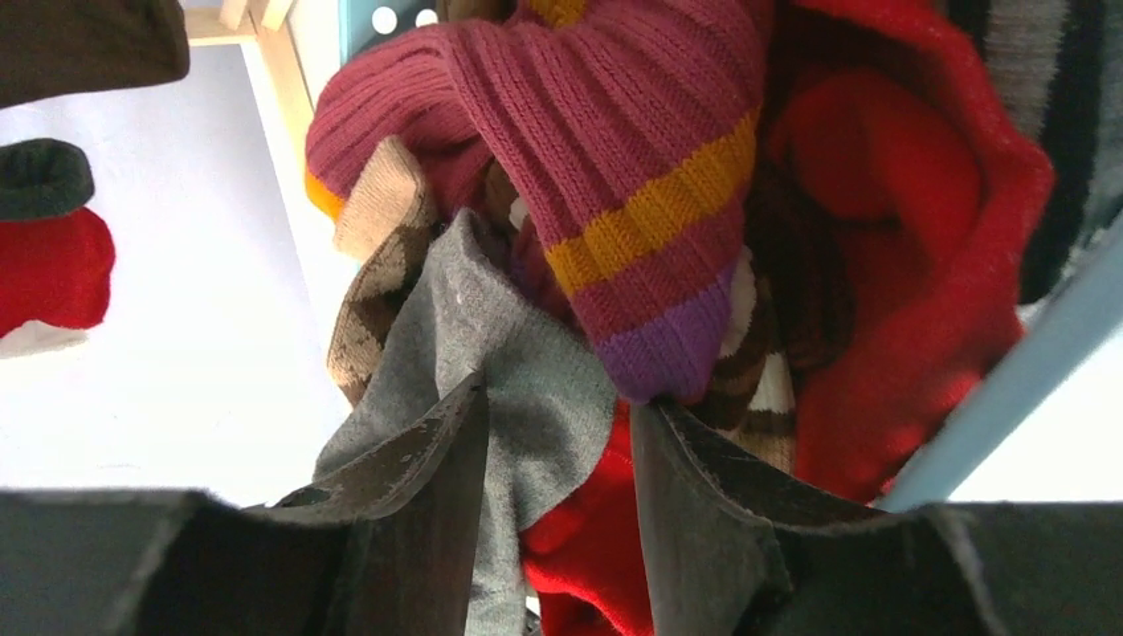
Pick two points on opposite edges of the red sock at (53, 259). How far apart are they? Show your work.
Actual size ≈ 5.9 cm
Edge pixels: (50, 219), (60, 326)
Size in the image = √((60 − 50)² + (326 − 219)²) = 107 px
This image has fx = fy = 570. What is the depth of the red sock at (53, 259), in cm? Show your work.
Distance = focal length × actual size / size in the image = 570 × 5.9 / 107 = 31.4 cm
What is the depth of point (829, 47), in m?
0.105
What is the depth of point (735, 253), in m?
0.103
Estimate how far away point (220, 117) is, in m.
0.602
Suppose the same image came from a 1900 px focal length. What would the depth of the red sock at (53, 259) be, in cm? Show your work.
Distance = focal length × actual size / size in the image = 1900 × 5.9 / 107 = 104.8 cm
